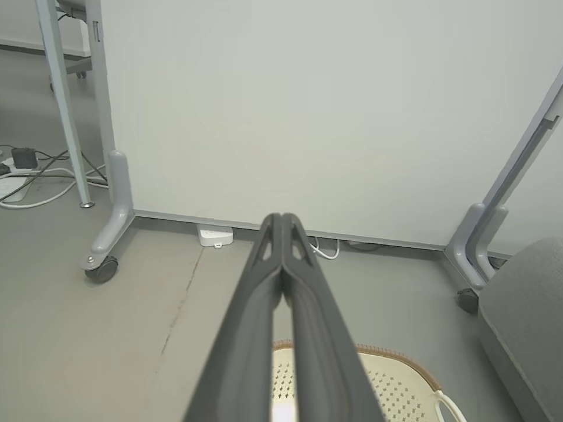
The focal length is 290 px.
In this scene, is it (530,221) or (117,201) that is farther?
(530,221)

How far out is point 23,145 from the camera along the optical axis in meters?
1.127

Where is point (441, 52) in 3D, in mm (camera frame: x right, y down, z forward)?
(332, -329, 562)

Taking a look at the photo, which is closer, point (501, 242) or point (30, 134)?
point (501, 242)

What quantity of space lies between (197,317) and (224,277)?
12.8 cm

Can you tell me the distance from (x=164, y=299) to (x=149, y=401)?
21.0 centimetres

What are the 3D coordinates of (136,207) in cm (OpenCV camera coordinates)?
(-38.7, -1.1, 76.8)

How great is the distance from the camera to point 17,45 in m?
2.497

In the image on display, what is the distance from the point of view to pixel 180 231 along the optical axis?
0.845m

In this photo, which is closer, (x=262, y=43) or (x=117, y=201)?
(x=262, y=43)

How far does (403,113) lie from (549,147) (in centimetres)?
41.2

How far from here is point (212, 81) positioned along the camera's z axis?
23.36 inches

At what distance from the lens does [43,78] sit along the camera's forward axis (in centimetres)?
186.1

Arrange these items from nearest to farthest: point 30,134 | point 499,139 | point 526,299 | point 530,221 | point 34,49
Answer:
point 526,299, point 499,139, point 530,221, point 30,134, point 34,49

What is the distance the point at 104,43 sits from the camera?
55.2 centimetres

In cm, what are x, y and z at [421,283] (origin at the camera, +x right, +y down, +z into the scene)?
(40.9, 21.2, 82.3)

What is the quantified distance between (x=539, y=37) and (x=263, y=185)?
681 millimetres

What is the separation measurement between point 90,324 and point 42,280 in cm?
18.2

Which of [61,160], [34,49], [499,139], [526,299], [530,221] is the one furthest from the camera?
[34,49]

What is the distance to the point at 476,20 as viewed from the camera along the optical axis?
1.734ft

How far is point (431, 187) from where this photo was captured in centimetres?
74.4

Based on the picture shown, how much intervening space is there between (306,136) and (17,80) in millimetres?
2181

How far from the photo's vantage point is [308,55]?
56.7 centimetres
